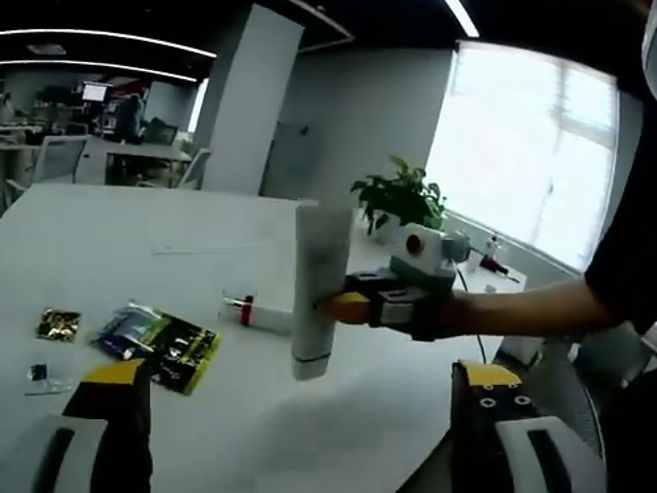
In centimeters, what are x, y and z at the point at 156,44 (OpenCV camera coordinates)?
(-314.1, -382.4, 344.1)

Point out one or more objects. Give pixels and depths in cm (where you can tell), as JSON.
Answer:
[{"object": "red band", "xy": [246, 314]}, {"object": "gold packet", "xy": [59, 322]}, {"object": "potted plant", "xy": [399, 198], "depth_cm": 104.5}, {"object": "small card", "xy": [40, 372]}, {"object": "white table", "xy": [74, 253], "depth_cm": 37.3}]

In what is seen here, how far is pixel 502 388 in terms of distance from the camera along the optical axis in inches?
3.11

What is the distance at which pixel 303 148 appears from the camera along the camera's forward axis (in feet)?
11.51

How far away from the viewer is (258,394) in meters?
0.28

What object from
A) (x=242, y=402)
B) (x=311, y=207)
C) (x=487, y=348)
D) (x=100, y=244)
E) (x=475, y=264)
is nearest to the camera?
(x=311, y=207)

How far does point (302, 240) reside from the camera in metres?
0.23

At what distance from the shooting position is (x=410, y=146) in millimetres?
2599

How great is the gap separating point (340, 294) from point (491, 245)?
1.48 metres

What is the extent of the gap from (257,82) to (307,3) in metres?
1.10

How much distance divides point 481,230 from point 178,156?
2815 millimetres

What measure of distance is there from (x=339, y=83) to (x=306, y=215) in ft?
11.64

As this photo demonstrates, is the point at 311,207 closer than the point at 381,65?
Yes

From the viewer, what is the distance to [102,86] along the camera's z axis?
3007 millimetres

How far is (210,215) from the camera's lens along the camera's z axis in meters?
0.84

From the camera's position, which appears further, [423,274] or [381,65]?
[381,65]

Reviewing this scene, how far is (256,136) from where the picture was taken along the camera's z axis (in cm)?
293.0

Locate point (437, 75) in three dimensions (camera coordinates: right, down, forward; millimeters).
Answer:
(1155, -1711, 2300)
